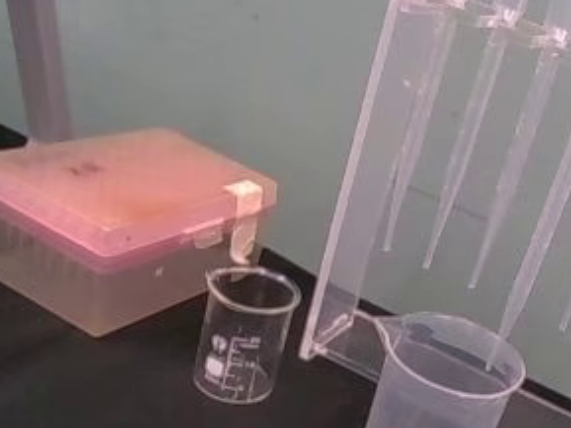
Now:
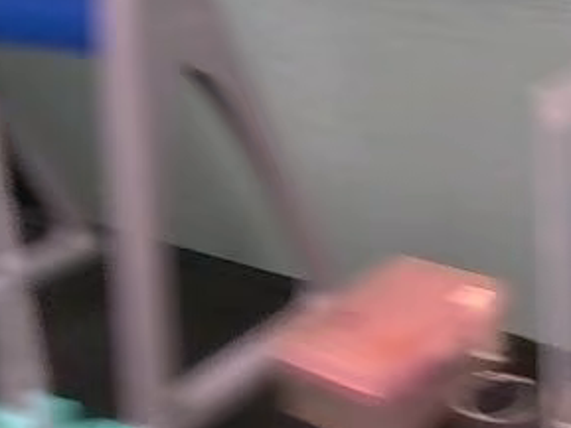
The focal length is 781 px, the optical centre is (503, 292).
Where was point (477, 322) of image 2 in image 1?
[240, 209]
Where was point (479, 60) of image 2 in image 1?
out of view
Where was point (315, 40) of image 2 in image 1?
out of view
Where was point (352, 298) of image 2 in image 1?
[91, 149]
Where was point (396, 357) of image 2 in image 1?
[136, 219]
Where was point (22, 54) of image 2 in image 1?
out of view
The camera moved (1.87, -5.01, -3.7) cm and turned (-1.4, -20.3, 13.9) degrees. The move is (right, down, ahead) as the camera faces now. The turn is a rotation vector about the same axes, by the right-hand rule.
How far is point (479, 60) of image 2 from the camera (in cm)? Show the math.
In image 1: out of view, so can't triangulate
Estimated depth ≈ 73.9 cm
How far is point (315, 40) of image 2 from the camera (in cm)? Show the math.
In image 1: out of view, so can't triangulate
Estimated depth ≈ 83.7 cm
